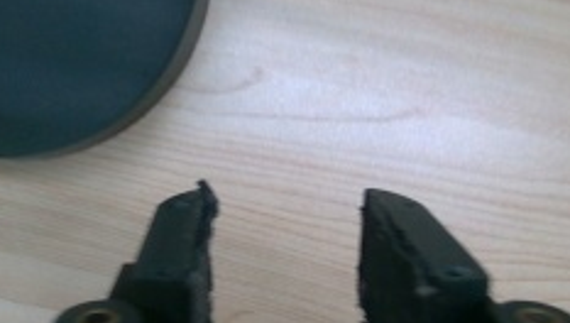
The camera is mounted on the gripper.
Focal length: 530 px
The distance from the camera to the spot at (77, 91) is 0.207 m.
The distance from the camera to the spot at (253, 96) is 0.215 m.
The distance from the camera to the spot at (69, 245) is 0.206 m.
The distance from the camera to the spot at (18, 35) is 0.207 m.
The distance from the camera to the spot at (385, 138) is 0.219 m.
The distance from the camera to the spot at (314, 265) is 0.215 m.
